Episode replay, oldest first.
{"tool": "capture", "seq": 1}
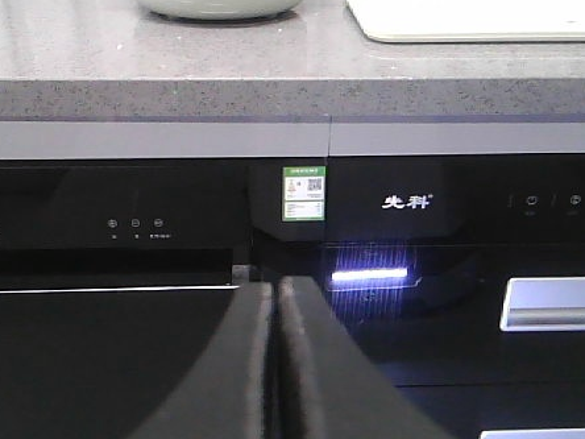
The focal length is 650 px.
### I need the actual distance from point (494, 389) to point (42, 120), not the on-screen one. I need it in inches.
That's roughly 24.4 inches.

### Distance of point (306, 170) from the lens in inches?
Around 26.7 inches.

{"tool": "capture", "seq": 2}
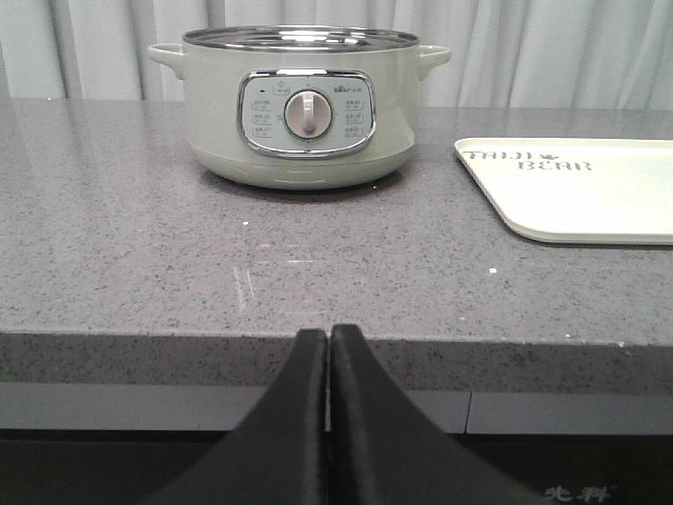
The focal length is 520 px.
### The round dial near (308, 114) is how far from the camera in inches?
Close to 16.9 inches.

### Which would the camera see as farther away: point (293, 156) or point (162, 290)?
Point (293, 156), it's more distant.

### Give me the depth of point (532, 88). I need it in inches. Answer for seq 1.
Point (532, 88) sits about 24.9 inches away.

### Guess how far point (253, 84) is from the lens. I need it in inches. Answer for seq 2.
17.1 inches or so.

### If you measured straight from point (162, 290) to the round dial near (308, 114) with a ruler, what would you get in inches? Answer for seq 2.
That's roughly 7.3 inches.

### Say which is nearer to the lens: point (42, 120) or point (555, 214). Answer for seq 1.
Point (42, 120) is closest.

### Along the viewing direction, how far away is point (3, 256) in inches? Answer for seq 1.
27.7 inches from the camera.

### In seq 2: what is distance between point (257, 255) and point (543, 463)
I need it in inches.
It comes to 9.8 inches.

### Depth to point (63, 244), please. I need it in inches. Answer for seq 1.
It's about 27.6 inches away.

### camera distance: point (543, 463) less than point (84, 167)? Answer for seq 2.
Yes

